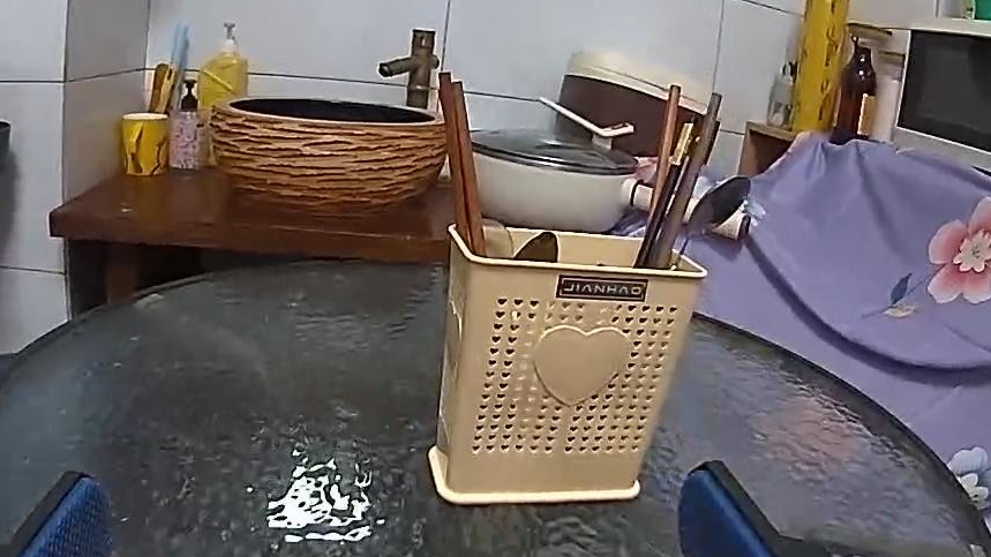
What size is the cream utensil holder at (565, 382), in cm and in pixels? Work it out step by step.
Physical size ≈ 17.0 cm
Edge pixels: (554, 502), (578, 233)
Size in the image = √((578 − 554)² + (502 − 233)²) = 270 px
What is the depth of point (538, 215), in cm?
101.1
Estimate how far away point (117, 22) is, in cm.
112.9
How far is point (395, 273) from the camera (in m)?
0.83
